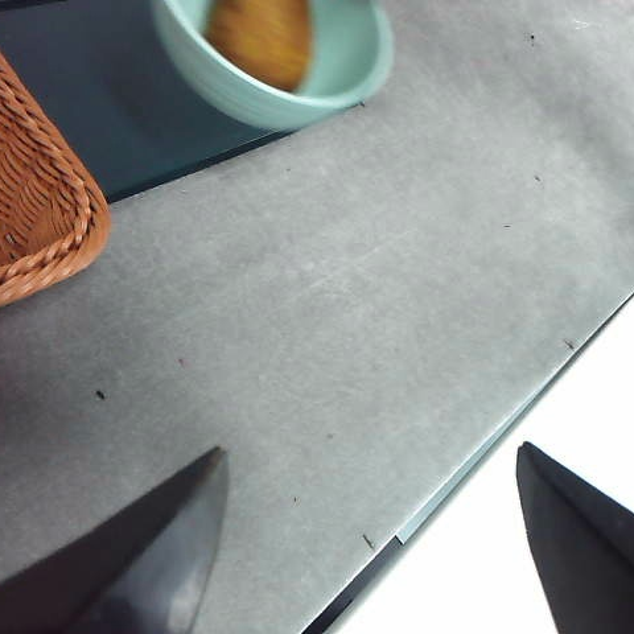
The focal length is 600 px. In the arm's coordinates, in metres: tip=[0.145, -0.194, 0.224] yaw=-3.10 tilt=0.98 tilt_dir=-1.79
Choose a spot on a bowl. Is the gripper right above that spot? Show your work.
Bowl: at (274, 68)
Where the gripper would land: (222, 600)
Error right in the picture ≈ -0.016 m, after correcting for the viewing angle (in raw pixels, the point is right of the landing spot)
Error up in the picture ≈ 0.312 m
Picture right, in the arm's axes = (cos(yaw), sin(yaw)) = (cos(-3.10), sin(-3.10)) = (-0.999, -0.042)
Picture up, in the arm's axes = (-sin(yaw), cos(yaw)) = (0.042, -0.999)
Move = error right × picture right + error up × picture up = -0.016 × (-0.999, -0.042) + 0.312 × (0.042, -0.999) = (0.029, -0.311) m
New position = tip + move = (0.145, -0.194) + (0.029, -0.311) = (0.174, -0.505) m
Length of the move = √(0.029² + (-0.311)²) = 0.312 m
Lined up (within 0.02 m)? 0.312 ≥ 0.02, so no
